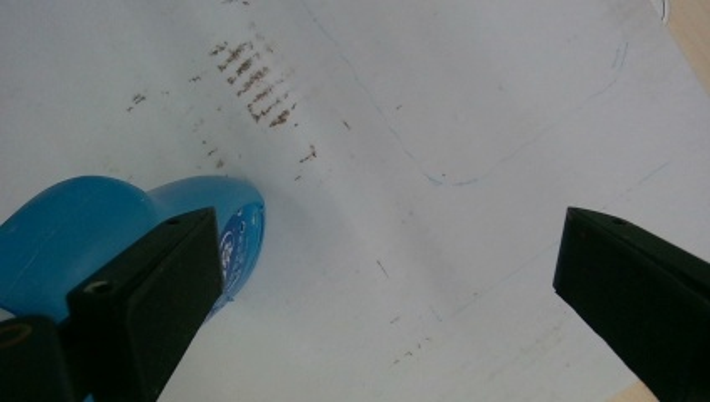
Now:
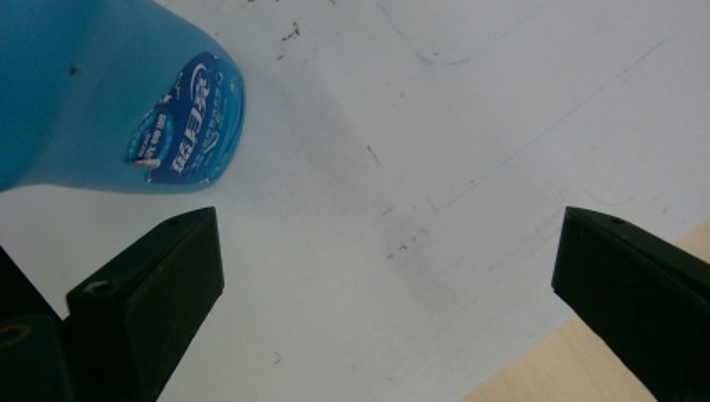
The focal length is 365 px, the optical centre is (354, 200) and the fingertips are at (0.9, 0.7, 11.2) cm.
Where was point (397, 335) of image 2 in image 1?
out of view
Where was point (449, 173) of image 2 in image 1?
[454, 286]
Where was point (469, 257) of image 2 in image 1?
[471, 364]
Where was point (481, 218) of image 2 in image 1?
[483, 328]
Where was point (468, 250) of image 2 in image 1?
[470, 357]
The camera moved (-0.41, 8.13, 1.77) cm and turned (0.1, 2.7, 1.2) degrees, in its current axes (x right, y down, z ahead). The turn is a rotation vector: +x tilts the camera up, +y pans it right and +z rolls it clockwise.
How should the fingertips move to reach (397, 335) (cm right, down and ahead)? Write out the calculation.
In image 1: out of view, so can't triangulate
Depth ≈ 25.8 cm
Right of the camera = (x − centre x) × depth / focal length = (397 − 354) × 25.8 / 365 = 3.0 cm
Down from the camera = (y − centre y) × depth / focal length = (335 − 200) × 25.8 / 365 = 9.5 cm
Offset = (right, down, depth) − fingertips = (3.0, 9.5, 25.8) − (0.9, 0.7, 11.2) = (2.1, 8.8, 14.6) cm
Is that point where the fingertips would close? no
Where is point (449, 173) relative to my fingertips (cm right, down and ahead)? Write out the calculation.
In image 1: (454, 286)
Lens distortion: small
Without the rotation = (454, 286) rotated by (-0.1, -2.7, -1.2) degrees = (438, 284)
Disparity in y = 284 − 173 = 111 px
Pixels from centre = 284 − 200 = 84 px
Depth = (focal length × move down − pixels from centre × move ahead) / disparity = (365 × 8.13 − 84 × 1.77) / 111 = (2967.45 − 148.68) / 111 = 2818.77 / 111 = 25.4 cm
Right of the camera = (x − centre x) × depth / focal length = (449 − 354) × 25.4 / 365 = 6.6 cm
Down from the camera = (y − centre y) × depth / focal length = (173 − 200) × 25.4 / 365 = -1.9 cm
Offset = (right, down, depth) − fingertips = (6.6, -1.9, 25.4) − (0.9, 0.7, 11.2) = (5.7, -2.6, 14.2) cm
Is that point where the fingertips would close? no
